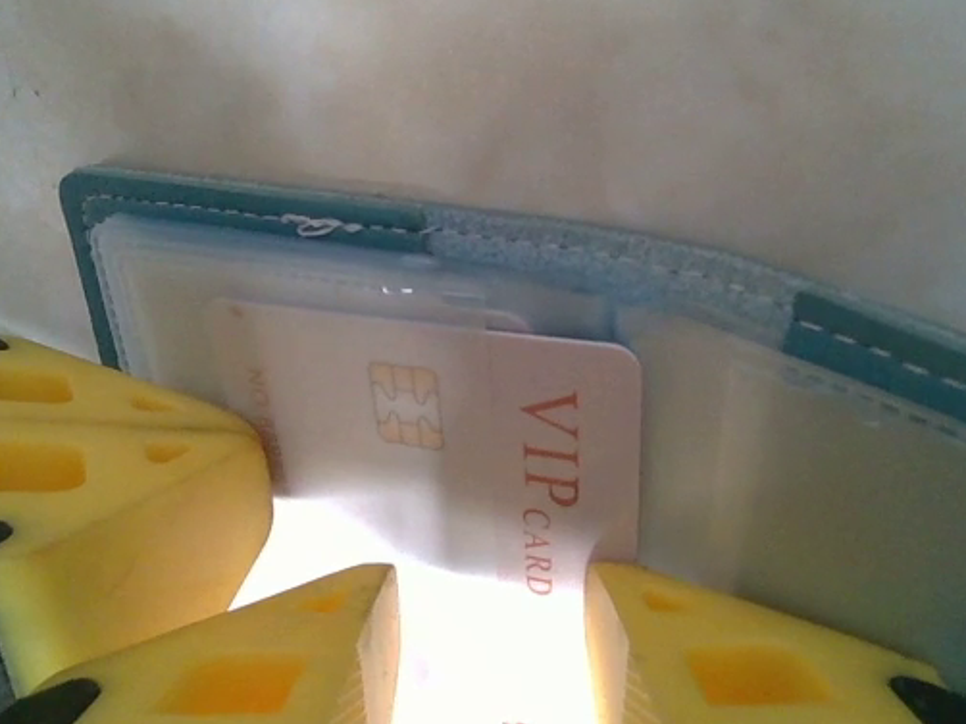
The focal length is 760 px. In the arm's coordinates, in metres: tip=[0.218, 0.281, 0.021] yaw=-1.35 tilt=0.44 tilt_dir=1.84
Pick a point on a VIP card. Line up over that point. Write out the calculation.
VIP card: at (510, 420)
Where the gripper would land: (510, 573)
Offset right in the picture ≈ 0.000 m
Offset up in the picture ≈ 0.024 m
Picture right, in the arm's axes = (cos(yaw), sin(yaw)) = (cos(-1.35), sin(-1.35)) = (0.219, -0.976)
Picture up, in the arm's axes = (-sin(yaw), cos(yaw)) = (0.976, 0.219)
Move = offset right · picture right + offset up · picture up = 0.000 · (0.219, -0.976) + 0.024 · (0.976, 0.219) = (0.023, 0.005) m
New position = tip + move = (0.218, 0.281) + (0.023, 0.005) = (0.241, 0.286) m
Distance to move = √(0.023² + 0.005²) = 0.024 m
Already lined up (within 0.02 m)? 0.024 ≥ 0.02, so no
